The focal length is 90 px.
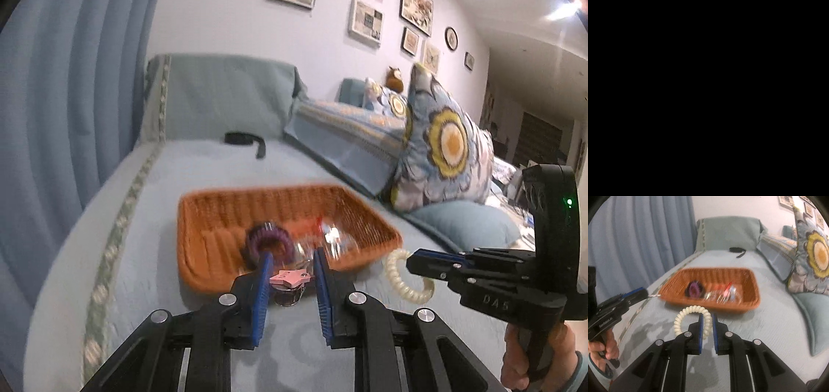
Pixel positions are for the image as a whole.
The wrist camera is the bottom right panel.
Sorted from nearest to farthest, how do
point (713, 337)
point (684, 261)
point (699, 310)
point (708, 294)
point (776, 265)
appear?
point (699, 310) < point (713, 337) < point (708, 294) < point (776, 265) < point (684, 261)

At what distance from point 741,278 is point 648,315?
0.372 meters

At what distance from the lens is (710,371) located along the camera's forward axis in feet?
0.450

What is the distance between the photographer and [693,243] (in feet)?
3.650

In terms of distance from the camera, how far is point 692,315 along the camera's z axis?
262 millimetres

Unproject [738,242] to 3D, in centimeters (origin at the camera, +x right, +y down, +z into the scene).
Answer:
(34.6, -59.4, 91.1)

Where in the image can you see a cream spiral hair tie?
(692, 310)

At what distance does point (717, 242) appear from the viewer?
982 mm

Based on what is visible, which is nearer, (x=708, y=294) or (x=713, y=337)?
(x=713, y=337)

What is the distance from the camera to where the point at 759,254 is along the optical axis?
2.554ft

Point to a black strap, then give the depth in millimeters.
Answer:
(737, 250), 873 millimeters

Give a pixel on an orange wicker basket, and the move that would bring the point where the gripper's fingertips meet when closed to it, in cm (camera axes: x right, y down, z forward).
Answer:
(754,280), offset (13.5, -7.6, 12.2)

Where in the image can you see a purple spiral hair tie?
(694,288)

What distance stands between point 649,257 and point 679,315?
662mm

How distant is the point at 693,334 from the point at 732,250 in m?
0.995

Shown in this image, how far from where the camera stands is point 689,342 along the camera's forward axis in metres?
0.070

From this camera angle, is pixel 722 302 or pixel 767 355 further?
pixel 722 302

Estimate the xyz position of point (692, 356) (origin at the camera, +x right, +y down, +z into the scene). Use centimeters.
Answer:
(-3.3, 13.7, 16.7)

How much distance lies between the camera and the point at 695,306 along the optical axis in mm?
137

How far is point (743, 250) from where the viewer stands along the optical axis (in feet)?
2.881

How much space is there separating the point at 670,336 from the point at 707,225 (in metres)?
1.202
